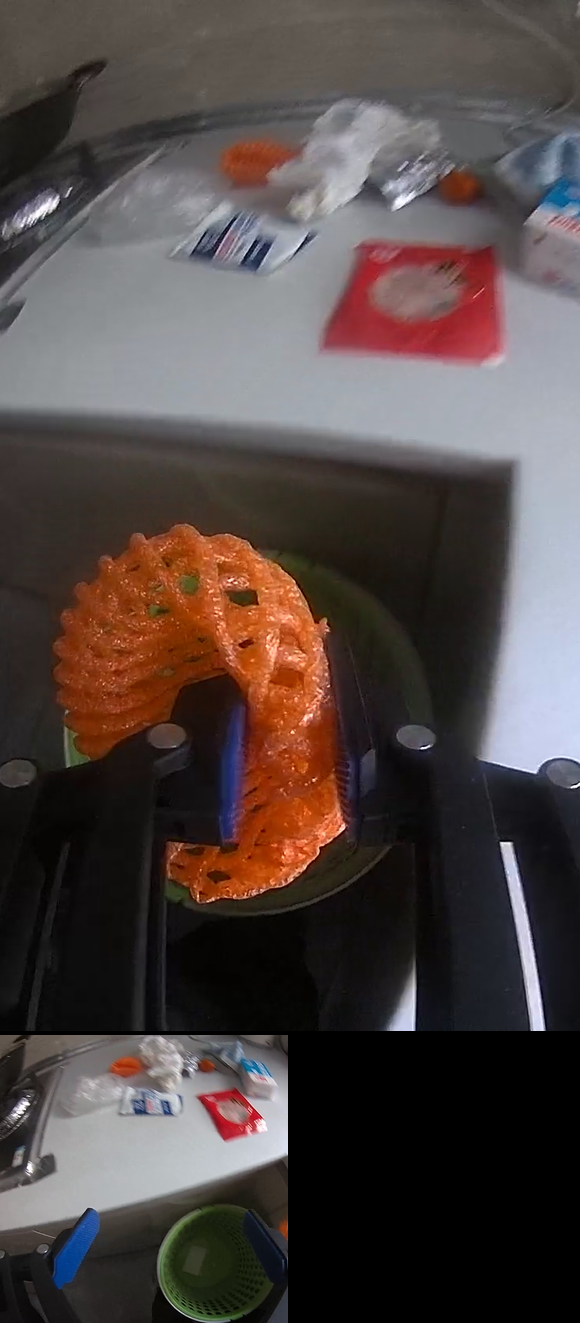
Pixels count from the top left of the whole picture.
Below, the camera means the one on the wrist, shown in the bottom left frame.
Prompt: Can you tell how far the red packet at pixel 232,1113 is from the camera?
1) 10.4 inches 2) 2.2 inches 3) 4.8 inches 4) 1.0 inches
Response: 1

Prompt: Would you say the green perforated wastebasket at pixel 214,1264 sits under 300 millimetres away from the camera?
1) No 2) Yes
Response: 1

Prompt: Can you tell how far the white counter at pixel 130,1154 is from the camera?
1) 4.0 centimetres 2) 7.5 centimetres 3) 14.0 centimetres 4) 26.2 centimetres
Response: 4

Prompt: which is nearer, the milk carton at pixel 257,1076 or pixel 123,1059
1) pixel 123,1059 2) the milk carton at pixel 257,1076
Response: 2

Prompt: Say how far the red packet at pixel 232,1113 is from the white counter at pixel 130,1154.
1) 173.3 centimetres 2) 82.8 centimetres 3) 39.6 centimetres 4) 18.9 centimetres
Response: 4

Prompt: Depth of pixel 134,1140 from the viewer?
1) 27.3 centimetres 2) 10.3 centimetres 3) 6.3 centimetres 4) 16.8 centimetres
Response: 1

